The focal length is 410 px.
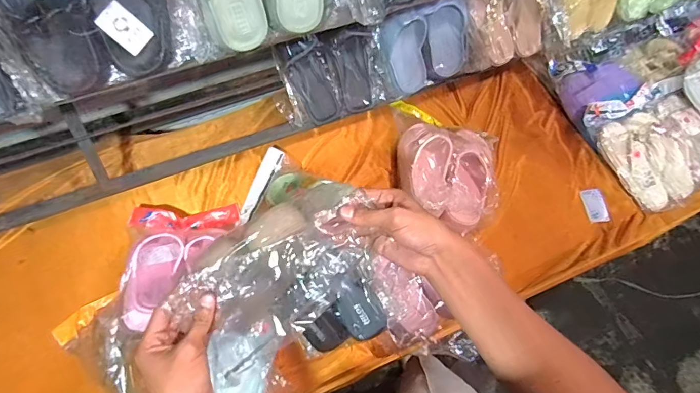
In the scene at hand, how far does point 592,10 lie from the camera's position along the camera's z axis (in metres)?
0.963

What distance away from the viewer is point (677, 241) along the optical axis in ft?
5.360

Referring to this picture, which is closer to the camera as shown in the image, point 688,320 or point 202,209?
point 202,209

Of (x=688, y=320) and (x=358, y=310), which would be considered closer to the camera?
(x=358, y=310)

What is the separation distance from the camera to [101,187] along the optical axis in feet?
2.475

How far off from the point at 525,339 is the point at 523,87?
0.809 m

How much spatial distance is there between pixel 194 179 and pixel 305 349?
0.436m

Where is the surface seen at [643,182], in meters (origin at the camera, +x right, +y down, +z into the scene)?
(0.649, -0.030, 0.920)

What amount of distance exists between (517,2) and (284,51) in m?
0.509

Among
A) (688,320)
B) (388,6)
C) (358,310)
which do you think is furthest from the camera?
(688,320)

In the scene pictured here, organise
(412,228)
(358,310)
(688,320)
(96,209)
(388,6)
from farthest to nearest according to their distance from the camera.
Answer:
1. (688,320)
2. (96,209)
3. (358,310)
4. (388,6)
5. (412,228)

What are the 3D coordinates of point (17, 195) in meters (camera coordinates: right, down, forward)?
(-0.711, -0.001, 0.846)

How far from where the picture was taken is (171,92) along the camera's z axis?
1.038m

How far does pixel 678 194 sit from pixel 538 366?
78.8cm

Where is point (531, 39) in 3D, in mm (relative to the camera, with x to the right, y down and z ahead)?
(404, -352, 921)

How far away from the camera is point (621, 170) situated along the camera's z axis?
92.9cm

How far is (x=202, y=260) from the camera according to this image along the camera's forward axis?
1.523 ft

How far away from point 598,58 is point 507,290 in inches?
34.59

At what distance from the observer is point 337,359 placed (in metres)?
0.754

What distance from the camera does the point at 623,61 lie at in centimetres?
104.3

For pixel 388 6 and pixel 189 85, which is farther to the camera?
pixel 189 85

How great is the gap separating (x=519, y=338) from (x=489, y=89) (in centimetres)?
80.4

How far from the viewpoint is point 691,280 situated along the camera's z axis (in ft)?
5.198
